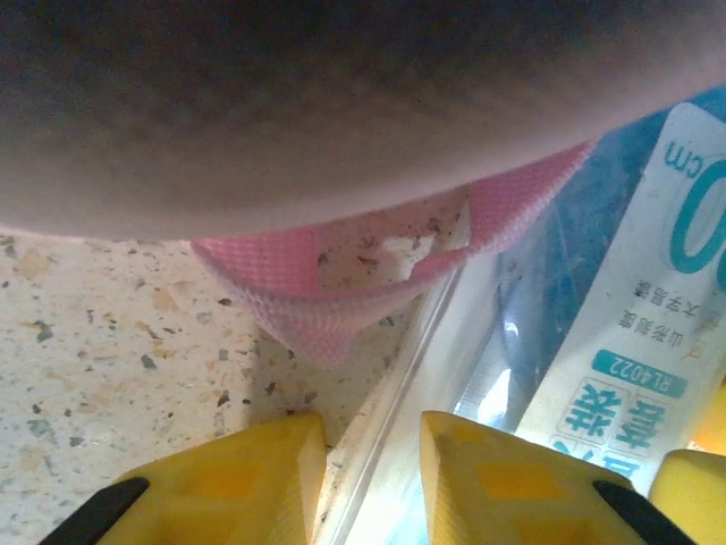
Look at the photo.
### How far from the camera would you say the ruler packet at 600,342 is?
The ruler packet at 600,342 sits about 10.8 cm away.

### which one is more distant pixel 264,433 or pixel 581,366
Pixel 581,366 is more distant.

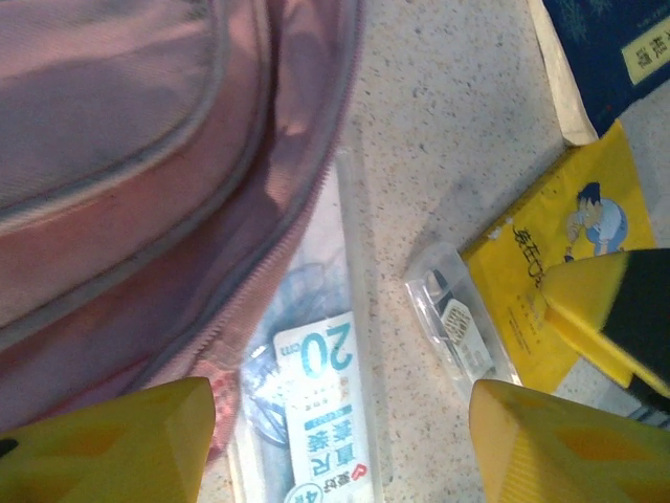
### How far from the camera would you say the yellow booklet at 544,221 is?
The yellow booklet at 544,221 sits about 30.1 cm away.

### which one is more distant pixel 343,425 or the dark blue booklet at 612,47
The dark blue booklet at 612,47 is more distant.

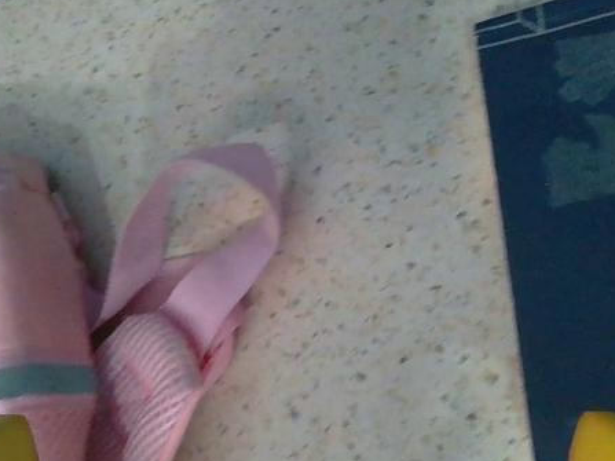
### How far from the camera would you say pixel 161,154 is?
Pixel 161,154 sits about 22.9 cm away.

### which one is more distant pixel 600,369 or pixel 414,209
Pixel 414,209 is more distant.

